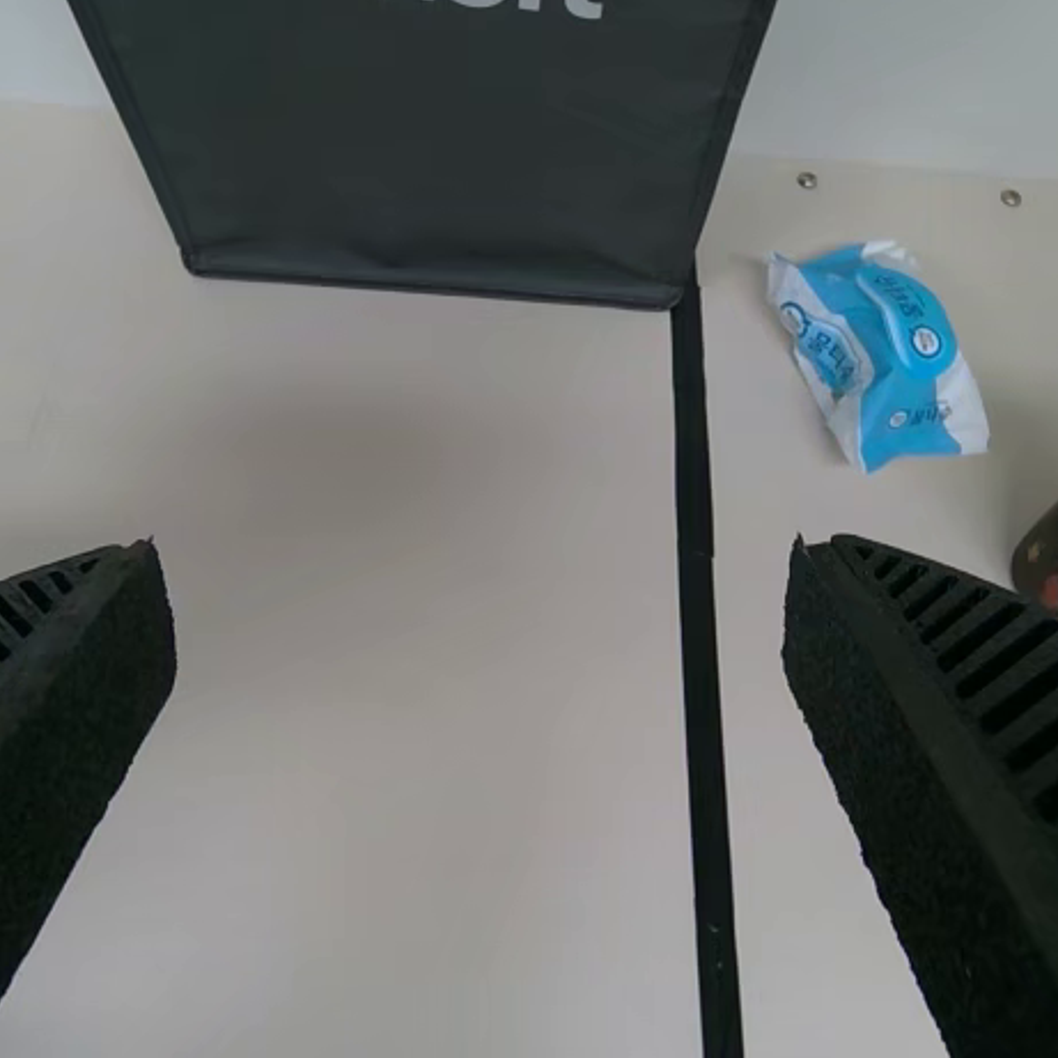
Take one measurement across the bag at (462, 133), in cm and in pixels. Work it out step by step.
True span ≈ 29.3 cm
Edges: (129, 133), (730, 133)
Span in the image = 730 - 129 = 601 px
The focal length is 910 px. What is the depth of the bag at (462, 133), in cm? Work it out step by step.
Depth = focal length × true span / span in the image = 910 × 29.3 / 601 = 44.4 cm
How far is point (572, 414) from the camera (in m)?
0.503
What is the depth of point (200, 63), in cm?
40.1
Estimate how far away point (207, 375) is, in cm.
49.7
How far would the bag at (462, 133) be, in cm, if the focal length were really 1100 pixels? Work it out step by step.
Depth = focal length × true span / span in the image = 1100 × 29.3 / 601 = 53.6 cm
